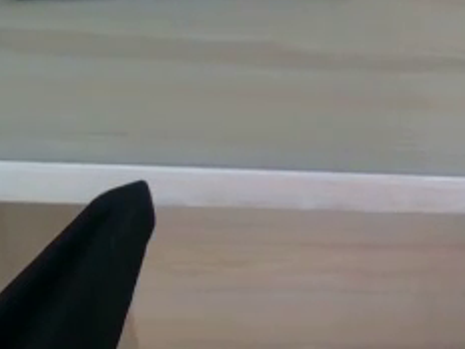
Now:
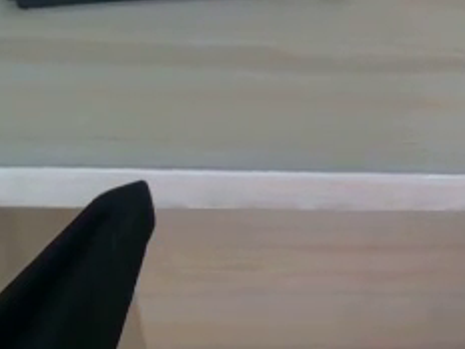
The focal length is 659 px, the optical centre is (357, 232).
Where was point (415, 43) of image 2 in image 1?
[417, 41]
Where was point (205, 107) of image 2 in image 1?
[203, 103]
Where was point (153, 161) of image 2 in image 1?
[152, 158]
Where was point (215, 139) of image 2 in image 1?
[213, 136]
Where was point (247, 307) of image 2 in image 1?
[240, 304]
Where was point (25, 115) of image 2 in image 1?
[19, 108]
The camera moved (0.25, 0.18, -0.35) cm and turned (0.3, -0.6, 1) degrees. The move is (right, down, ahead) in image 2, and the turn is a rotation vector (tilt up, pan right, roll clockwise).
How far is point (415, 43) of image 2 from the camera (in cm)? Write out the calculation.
Match in image 1: (417, 41)
Lens distortion: small
Without the rotation = (417, 41) rotated by (-0.3, 0.6, -1) degrees = (421, 43)
Shift in x = 421 − 415 = 6 px, too small to triangulate
Estimated depth ≈ 38.9 cm
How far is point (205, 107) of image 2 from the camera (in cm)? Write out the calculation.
Match in image 1: (203, 103)
Lens distortion: small
Without the rotation = (203, 103) rotated by (-0.3, 0.6, -1) degrees = (208, 110)
Shift in x = 208 − 205 = 3 px, too small to triangulate
Estimated depth ≈ 32.1 cm
